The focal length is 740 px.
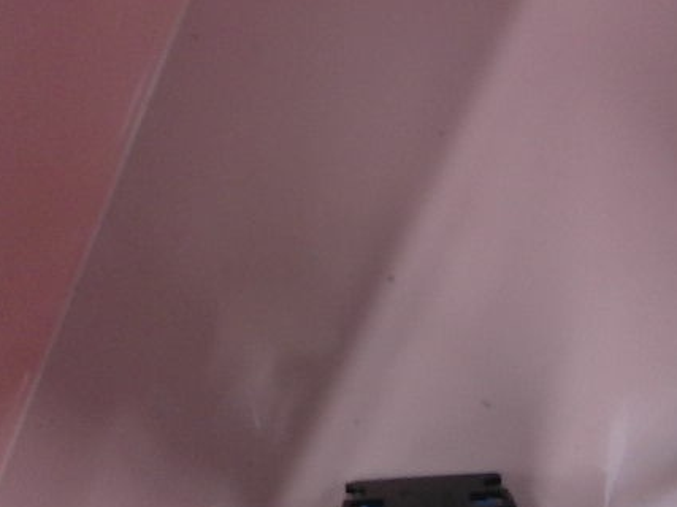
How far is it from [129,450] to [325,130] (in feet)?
0.257

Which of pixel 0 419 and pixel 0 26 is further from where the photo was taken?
pixel 0 419

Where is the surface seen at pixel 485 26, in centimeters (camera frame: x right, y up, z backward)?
(2.8, 4.4, -14.4)

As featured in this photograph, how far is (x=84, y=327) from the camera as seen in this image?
15.3 centimetres

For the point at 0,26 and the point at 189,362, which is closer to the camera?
the point at 0,26

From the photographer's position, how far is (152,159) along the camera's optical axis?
0.149 m

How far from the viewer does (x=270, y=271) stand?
150 millimetres

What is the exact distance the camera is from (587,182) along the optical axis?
145 millimetres

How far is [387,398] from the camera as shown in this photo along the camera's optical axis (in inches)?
5.93

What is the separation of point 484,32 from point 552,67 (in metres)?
0.015

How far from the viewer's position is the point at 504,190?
0.146 m

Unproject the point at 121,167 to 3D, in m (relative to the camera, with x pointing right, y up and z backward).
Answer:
(-0.043, 0.017, -0.150)

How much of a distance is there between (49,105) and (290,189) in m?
0.046

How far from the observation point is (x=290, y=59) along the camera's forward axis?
146mm

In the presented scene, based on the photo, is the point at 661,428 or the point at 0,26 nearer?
the point at 0,26

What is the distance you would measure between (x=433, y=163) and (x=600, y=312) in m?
0.045

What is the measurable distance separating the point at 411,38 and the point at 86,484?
0.114 m

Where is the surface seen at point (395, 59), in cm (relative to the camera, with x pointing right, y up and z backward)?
(1.1, 3.7, -14.5)

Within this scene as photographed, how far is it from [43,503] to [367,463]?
7.0 centimetres

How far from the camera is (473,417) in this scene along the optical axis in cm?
15.0

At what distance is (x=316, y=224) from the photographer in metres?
0.148
